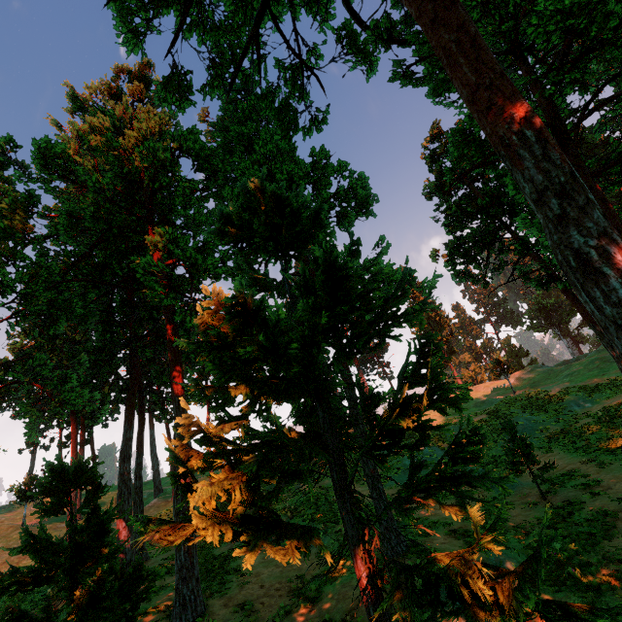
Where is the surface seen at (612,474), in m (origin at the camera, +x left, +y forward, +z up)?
(-14.11, 14.54, -7.66)

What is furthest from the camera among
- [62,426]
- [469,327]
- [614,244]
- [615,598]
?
[469,327]

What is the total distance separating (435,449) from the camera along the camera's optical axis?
974 inches

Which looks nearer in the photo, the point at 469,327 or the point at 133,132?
the point at 133,132

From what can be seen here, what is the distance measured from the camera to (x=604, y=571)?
28.9ft

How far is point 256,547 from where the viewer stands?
165 inches

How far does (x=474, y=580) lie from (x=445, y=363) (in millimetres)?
52832

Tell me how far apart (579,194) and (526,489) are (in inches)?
679

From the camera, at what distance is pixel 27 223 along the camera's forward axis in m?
13.9

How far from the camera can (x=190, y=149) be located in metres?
14.2

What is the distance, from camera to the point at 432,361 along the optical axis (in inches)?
159

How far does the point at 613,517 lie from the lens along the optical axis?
11.3 m

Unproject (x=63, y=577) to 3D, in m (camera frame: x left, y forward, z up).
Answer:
(5.41, 6.80, -5.83)

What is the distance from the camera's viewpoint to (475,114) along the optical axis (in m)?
5.44

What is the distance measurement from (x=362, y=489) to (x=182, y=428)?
72.0 ft

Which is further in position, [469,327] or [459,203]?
[469,327]

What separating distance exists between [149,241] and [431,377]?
13494 millimetres

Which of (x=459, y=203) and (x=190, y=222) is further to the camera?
(x=459, y=203)

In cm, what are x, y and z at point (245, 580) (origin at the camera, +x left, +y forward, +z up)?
(280, 1327, -1151)

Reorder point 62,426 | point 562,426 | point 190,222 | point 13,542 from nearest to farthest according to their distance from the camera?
1. point 62,426
2. point 190,222
3. point 562,426
4. point 13,542

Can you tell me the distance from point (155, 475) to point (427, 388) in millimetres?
50723

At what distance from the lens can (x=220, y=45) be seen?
10.7 m

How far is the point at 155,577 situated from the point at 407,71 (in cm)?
1654
